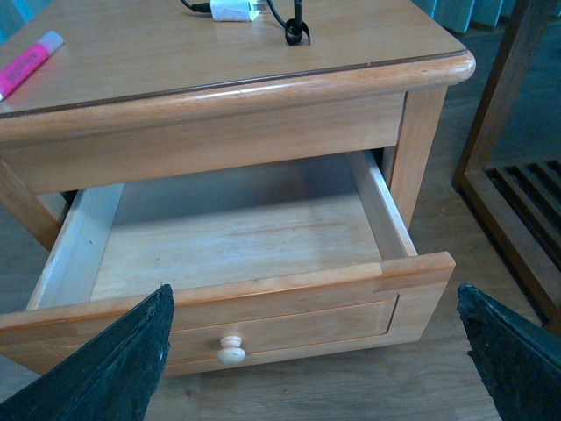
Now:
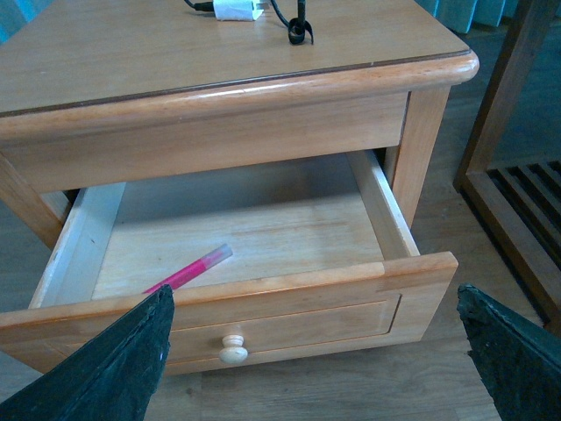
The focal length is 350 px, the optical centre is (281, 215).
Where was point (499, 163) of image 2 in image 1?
[497, 163]
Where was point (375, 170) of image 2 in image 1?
[373, 171]
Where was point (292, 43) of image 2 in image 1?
[289, 44]
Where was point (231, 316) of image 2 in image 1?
[229, 317]
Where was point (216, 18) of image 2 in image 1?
[213, 19]
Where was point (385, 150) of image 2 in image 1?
[382, 150]
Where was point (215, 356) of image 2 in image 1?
[213, 357]
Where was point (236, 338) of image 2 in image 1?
[234, 339]
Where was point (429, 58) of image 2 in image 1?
[425, 58]
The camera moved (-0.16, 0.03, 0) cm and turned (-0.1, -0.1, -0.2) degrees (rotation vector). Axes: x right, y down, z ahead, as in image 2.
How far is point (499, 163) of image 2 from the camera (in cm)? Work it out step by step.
In image 1: (497, 163)
Lens distortion: small
Without the rotation = (497, 163) rotated by (0.1, 0.1, 0.2) degrees = (498, 163)
Parallax in x = 498 - 499 = -1 px, too small to triangulate
Depth ≈ 79.1 cm
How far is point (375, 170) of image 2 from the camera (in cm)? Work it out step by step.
In image 1: (373, 171)
Lens distortion: small
Without the rotation = (373, 171) rotated by (0.1, 0.1, 0.2) degrees = (374, 171)
Parallax in x = 374 - 375 = -1 px, too small to triangulate
Depth ≈ 38.1 cm
